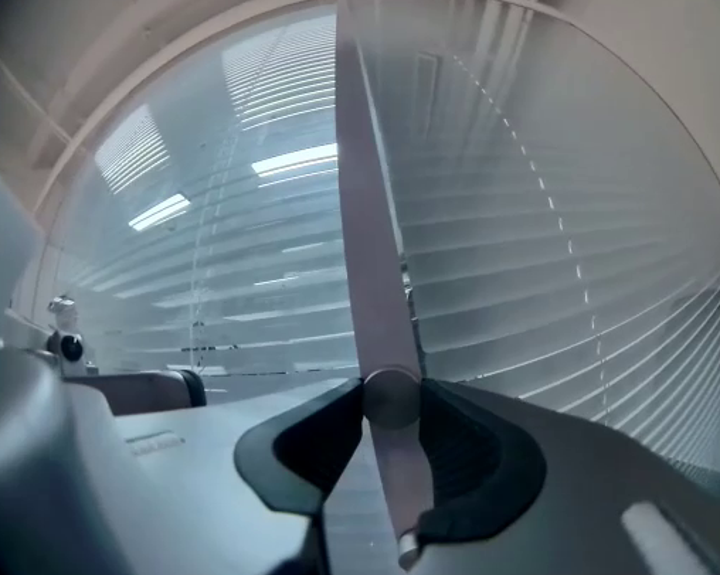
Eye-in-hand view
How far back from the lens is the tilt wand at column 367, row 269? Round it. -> 11 cm
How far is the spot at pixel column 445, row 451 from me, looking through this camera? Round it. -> 8 cm
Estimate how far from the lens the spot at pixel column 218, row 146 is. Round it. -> 23 cm
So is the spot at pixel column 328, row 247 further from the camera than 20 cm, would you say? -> No
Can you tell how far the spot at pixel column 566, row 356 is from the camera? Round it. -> 12 cm
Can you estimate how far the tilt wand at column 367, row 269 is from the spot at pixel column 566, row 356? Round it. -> 16 cm
